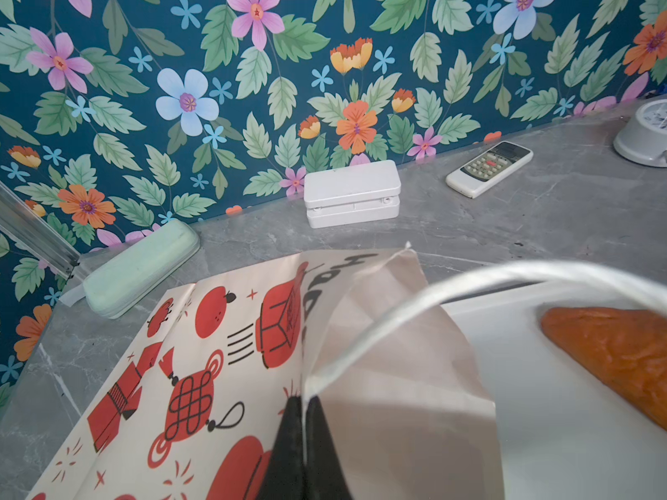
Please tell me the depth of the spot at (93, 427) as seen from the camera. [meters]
0.192 m

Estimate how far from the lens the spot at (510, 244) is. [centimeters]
38.1 cm

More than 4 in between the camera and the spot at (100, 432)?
Yes

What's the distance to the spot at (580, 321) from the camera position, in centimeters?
27.3 cm

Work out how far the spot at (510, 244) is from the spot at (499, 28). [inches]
12.0 in

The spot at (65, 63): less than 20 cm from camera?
No

